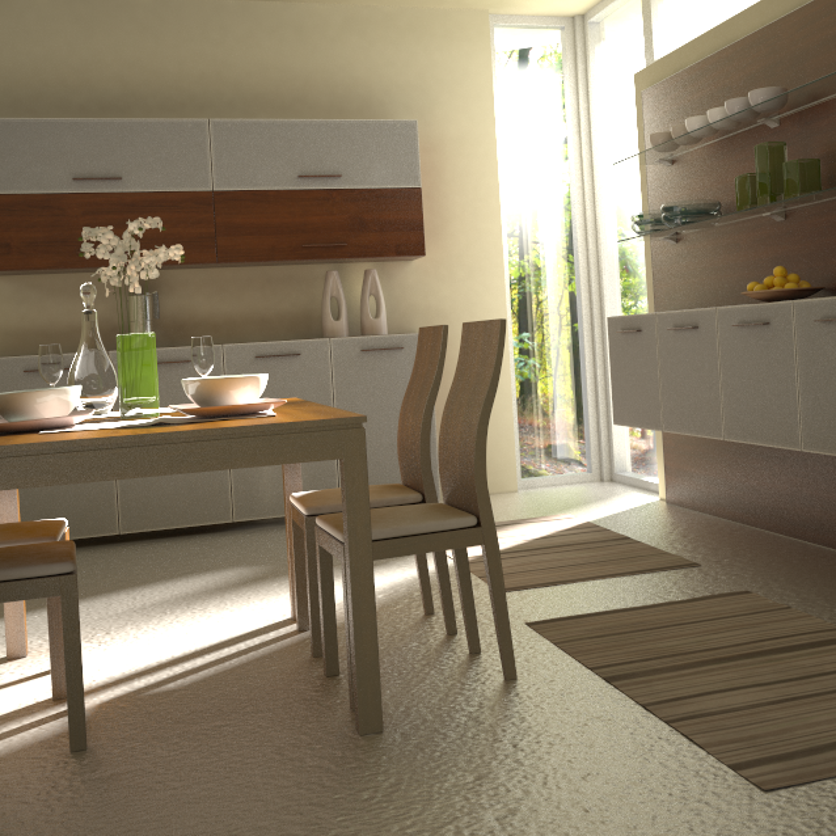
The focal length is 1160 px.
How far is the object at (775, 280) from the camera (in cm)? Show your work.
Opposite edges: (746, 287), (810, 283)
Physical span ≈ 26.0 cm
Span in pixels = √((810 - 746)² + (287 - 283)²) = 64 px
Depth = focal length · physical span / span in pixels = 1160 · 26.0 / 64 = 471.2 cm
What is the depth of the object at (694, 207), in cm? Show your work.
Opposite edges: (660, 208), (721, 207)
Physical span ≈ 28.9 cm
Span in pixels = √((721 - 660)² + (208 - 207)²) = 61 px
Depth = focal length · physical span / span in pixels = 1160 · 28.9 / 61 = 549.6 cm
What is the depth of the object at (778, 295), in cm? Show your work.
Opposite edges: (747, 297), (822, 290)
Physical span ≈ 30.8 cm
Span in pixels = √((822 - 747)² + (297 - 290)²) = 75 px
Depth = focal length · physical span / span in pixels = 1160 · 30.8 / 75 = 476.4 cm
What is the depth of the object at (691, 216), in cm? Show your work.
Opposite edges: (661, 218), (721, 210)
Physical span ≈ 28.6 cm
Span in pixels = √((721 - 661)² + (218 - 210)²) = 61 px
Depth = focal length · physical span / span in pixels = 1160 · 28.6 / 61 = 543.9 cm
